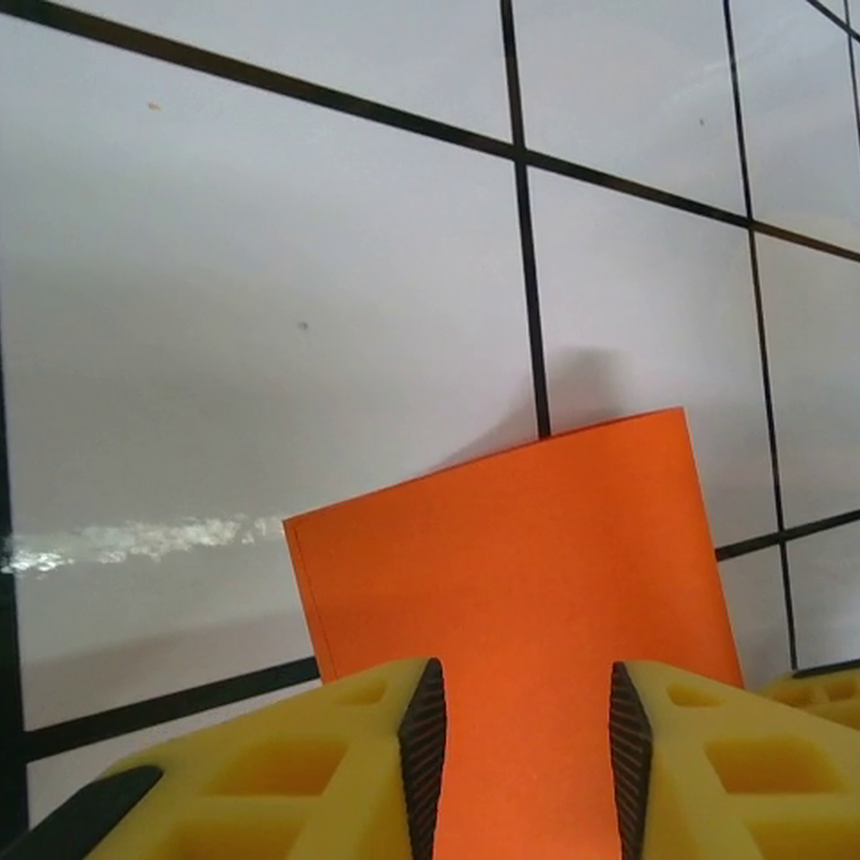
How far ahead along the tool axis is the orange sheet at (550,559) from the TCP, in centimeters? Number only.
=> 5.2
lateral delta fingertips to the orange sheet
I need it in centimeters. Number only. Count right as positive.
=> 0.5
